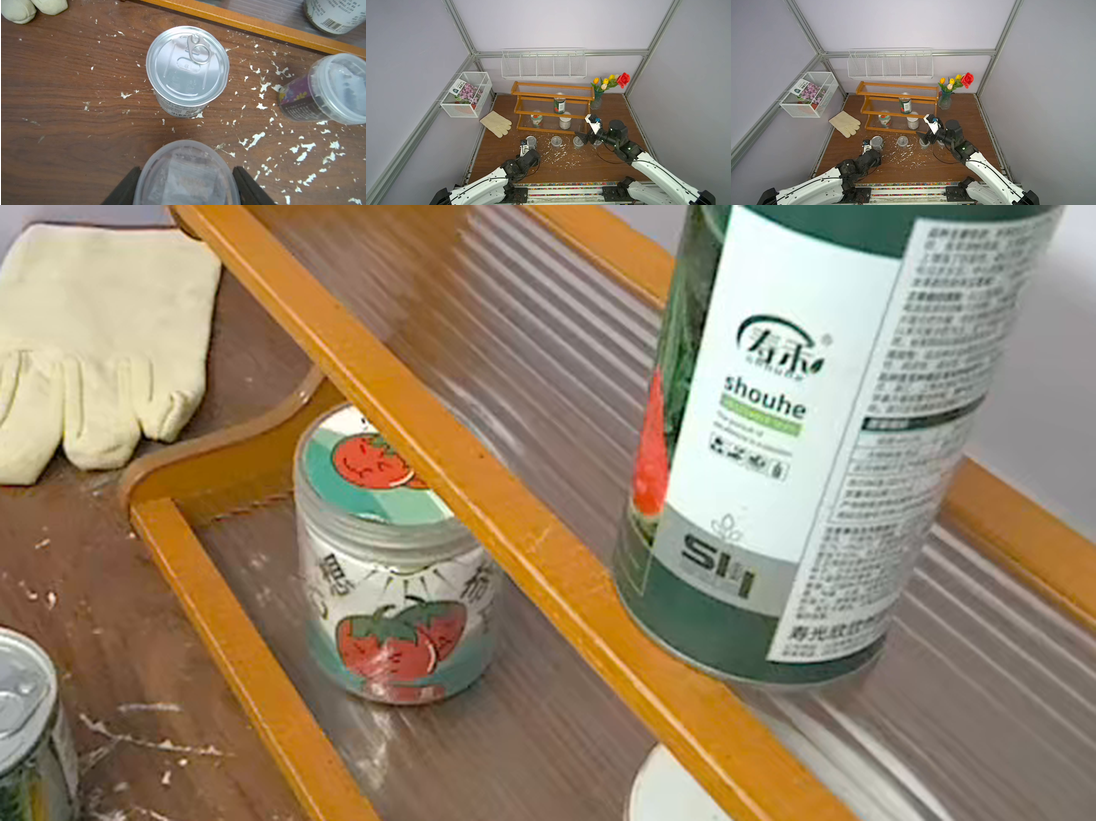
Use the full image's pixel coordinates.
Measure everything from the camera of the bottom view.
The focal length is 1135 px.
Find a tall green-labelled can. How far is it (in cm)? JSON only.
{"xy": [838, 370], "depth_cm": 22.4}
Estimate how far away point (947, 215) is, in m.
0.203
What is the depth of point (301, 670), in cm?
48.8
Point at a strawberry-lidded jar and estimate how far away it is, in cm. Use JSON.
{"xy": [389, 582], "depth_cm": 42.0}
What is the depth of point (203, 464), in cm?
54.0
